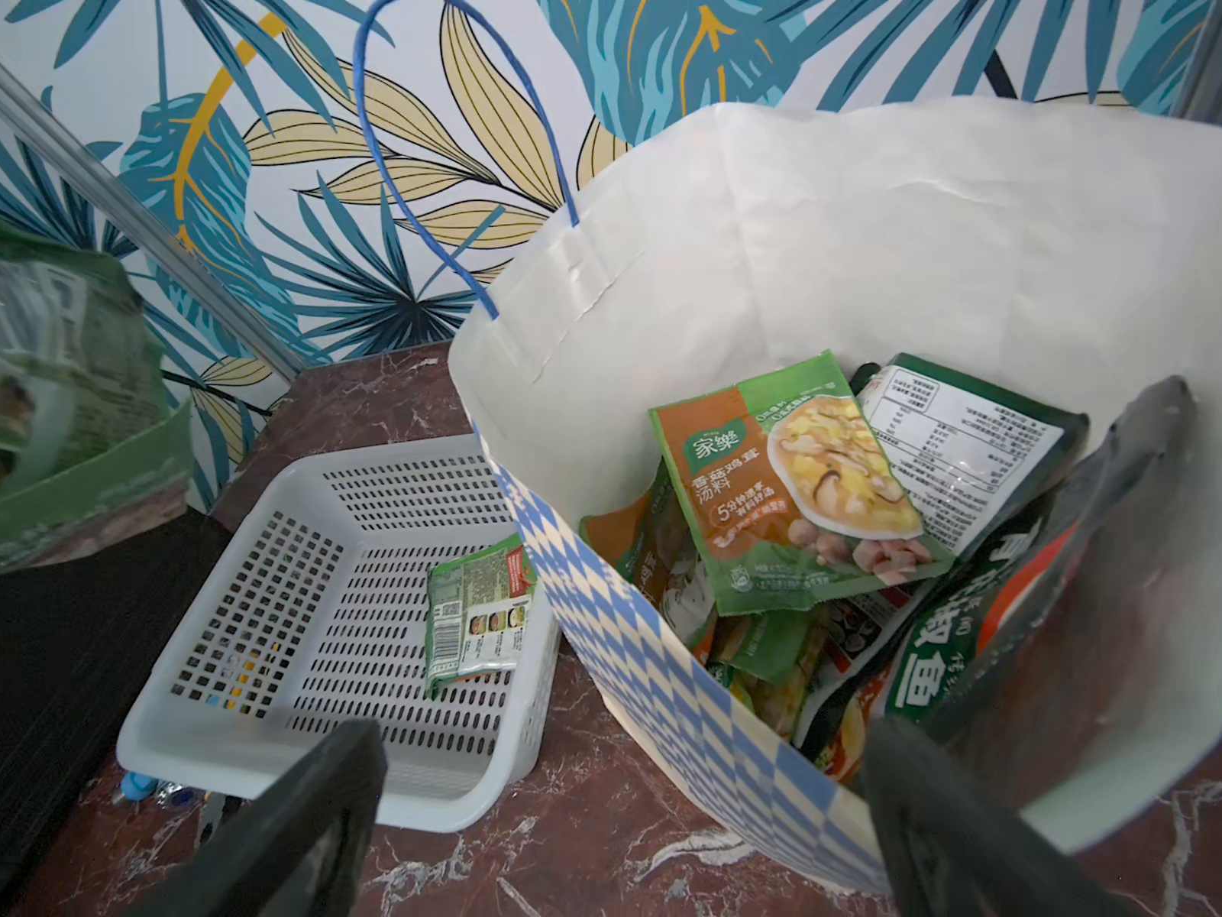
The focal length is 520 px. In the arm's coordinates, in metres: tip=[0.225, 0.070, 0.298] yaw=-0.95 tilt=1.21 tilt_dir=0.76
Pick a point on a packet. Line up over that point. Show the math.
Packet: at (793, 501)
Going straight down, the gripper lands at: (785, 881)
Offset right in the image ≈ 0.047 m
Offset up in the image ≈ 0.148 m
Image right, in the arm's axes = (cos(yaw), sin(yaw)) = (cos(-0.95), sin(-0.95)) = (0.582, -0.813)
Image up, in the arm's axes = (-sin(yaw), cos(yaw)) = (0.813, 0.582)
Move = offset right × image right + offset up × image up = 0.047 × (0.582, -0.813) + 0.148 × (0.813, 0.582) = (0.148, 0.048) m
New position = tip + move = (0.225, 0.070) + (0.148, 0.048) = (0.373, 0.118) m
Length of the move = √(0.148² + 0.048²) = 0.156 m
Already lined up (within 0.02 m)? 0.156 ≥ 0.02, so no
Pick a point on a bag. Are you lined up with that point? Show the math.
Bag: at (1057, 250)
Going straight down, the gripper lands at: (785, 881)
Offset right in the image ≈ 0.179 m
Offset up in the image ≈ 0.194 m
Image right, in the arm's axes = (cos(yaw), sin(yaw)) = (cos(-0.95), sin(-0.95)) = (0.582, -0.813)
Image up, in the arm's axes = (-sin(yaw), cos(yaw)) = (0.813, 0.582)
Move = offset right × image right + offset up × image up = 0.179 × (0.582, -0.813) + 0.194 × (0.813, 0.582) = (0.262, -0.033) m
New position = tip + move = (0.225, 0.070) + (0.262, -0.033) = (0.487, 0.037) m
Length of the move = √(0.262² + (-0.033)²) = 0.264 m
Lined up (within 0.02 m)? 0.264 ≥ 0.02, so no
